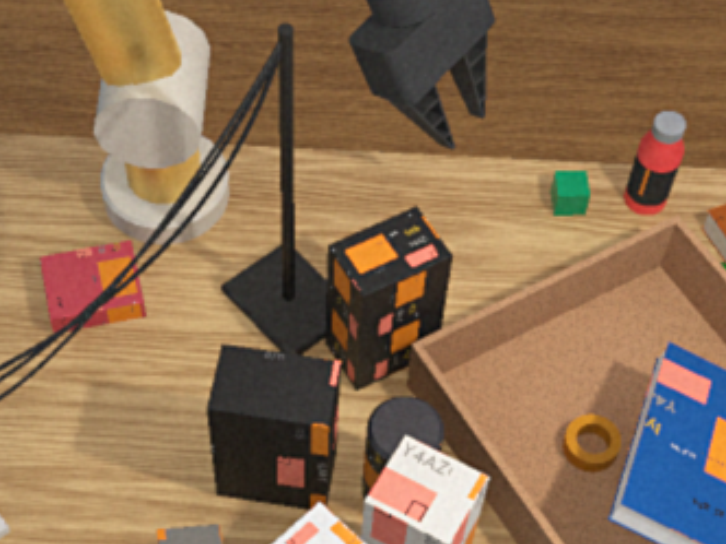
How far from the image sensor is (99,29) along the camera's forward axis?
1.26m

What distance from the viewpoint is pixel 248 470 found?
4.123ft

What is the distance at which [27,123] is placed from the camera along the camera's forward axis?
268.0cm

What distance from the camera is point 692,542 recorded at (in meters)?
1.16

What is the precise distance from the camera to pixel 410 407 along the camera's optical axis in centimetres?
123.1

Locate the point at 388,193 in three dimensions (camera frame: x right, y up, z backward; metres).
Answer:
(0.026, 0.081, -1.517)

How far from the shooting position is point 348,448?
1343 millimetres

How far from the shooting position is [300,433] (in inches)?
46.68

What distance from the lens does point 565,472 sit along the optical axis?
1334 millimetres

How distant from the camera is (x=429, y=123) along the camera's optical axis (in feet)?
4.46

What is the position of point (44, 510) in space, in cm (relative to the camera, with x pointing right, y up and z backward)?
(-29.1, -21.8, -129.4)

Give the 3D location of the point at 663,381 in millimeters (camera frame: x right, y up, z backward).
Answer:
(262, -96, -1272)
